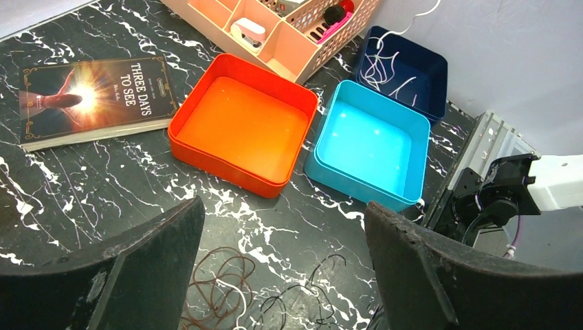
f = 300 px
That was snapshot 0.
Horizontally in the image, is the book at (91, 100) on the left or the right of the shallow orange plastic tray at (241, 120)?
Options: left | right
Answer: left
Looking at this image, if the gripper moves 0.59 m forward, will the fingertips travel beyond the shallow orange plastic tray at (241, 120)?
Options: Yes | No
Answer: Yes
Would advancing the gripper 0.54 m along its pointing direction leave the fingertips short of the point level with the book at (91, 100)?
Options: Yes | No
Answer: No
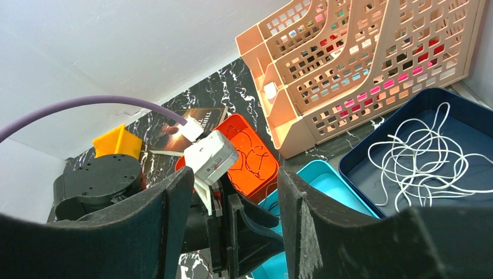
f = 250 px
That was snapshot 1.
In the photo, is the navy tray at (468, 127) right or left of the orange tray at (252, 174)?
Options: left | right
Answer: right
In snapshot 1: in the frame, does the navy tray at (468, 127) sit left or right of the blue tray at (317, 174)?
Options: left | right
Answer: right
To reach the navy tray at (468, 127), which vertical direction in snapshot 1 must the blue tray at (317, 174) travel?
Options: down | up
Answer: up
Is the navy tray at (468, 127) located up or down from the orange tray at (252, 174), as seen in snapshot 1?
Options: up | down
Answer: up
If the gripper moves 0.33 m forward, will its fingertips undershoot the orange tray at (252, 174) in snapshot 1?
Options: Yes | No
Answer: No
